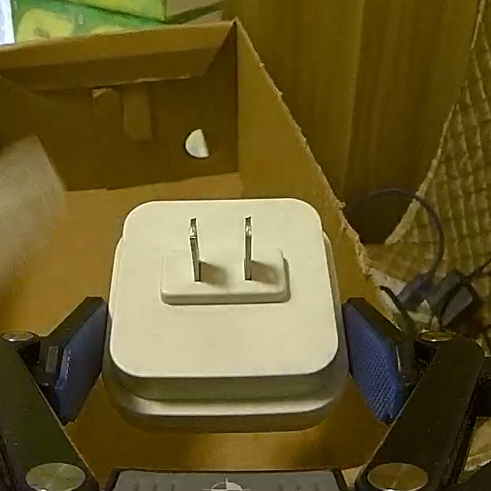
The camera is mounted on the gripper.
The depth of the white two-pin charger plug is 4.7 inches.
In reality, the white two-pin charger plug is 2.0 inches wide.
